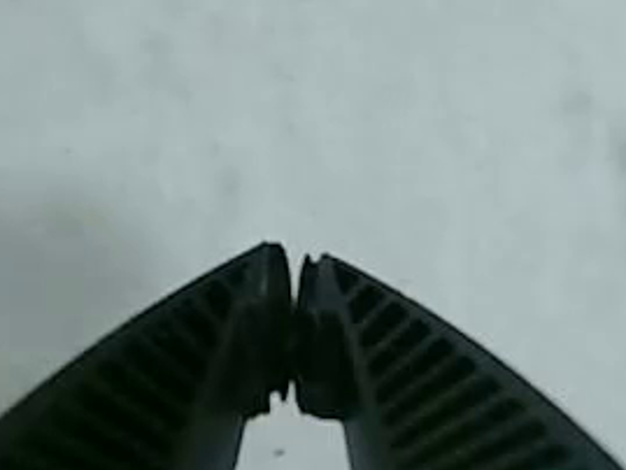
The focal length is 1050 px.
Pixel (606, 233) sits 19.0 cm from the camera.
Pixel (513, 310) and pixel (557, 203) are 2.1 cm apart.
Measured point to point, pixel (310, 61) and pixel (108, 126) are 3.6 cm apart.
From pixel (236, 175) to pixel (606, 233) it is 6.9 cm.
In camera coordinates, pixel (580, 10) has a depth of 19.3 cm.
